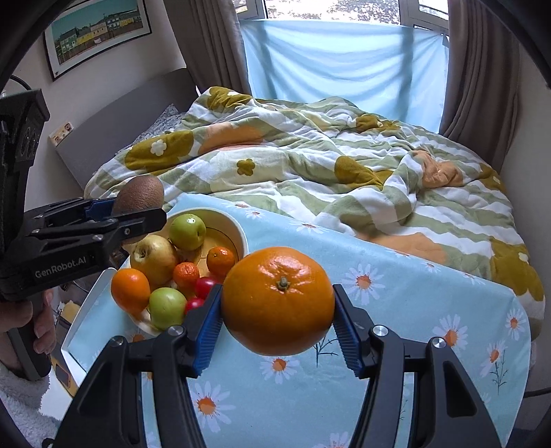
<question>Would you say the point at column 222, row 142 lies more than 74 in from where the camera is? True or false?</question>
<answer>false</answer>
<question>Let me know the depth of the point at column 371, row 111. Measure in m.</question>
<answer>About 1.131 m.</answer>
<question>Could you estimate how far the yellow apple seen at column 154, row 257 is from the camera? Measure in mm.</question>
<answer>That's 238 mm.</answer>
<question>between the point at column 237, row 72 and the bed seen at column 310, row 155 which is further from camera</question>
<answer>Probably the point at column 237, row 72.</answer>
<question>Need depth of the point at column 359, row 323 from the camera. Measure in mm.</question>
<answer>I'd say 78 mm.</answer>
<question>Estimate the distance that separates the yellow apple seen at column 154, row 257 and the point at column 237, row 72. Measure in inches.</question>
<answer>They're about 55.2 in apart.</answer>
